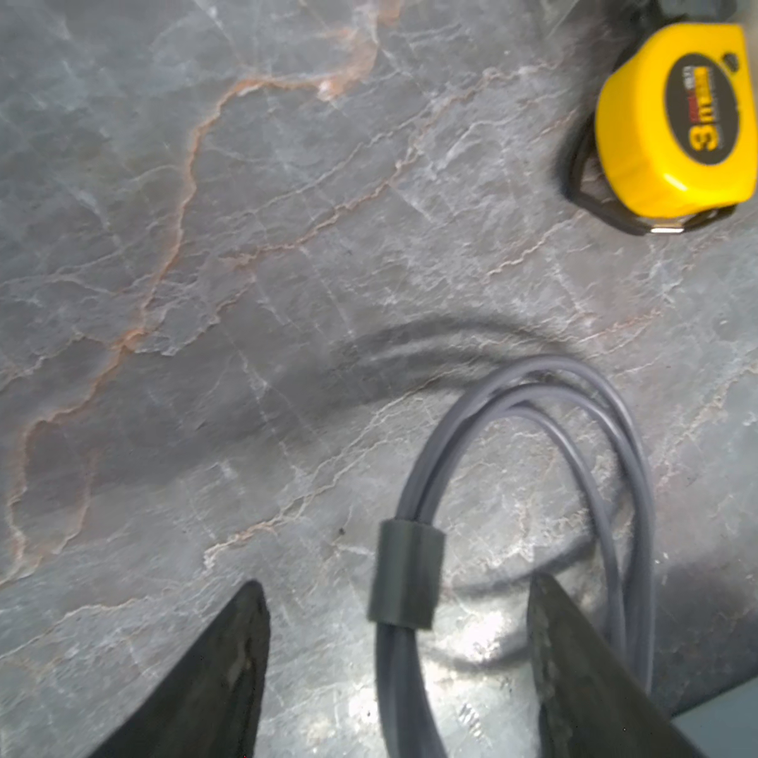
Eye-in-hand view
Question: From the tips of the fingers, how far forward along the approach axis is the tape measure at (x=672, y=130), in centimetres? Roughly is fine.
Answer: 9 cm

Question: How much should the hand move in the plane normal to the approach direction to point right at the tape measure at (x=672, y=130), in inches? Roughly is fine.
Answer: 4 in to the right, then 4 in up

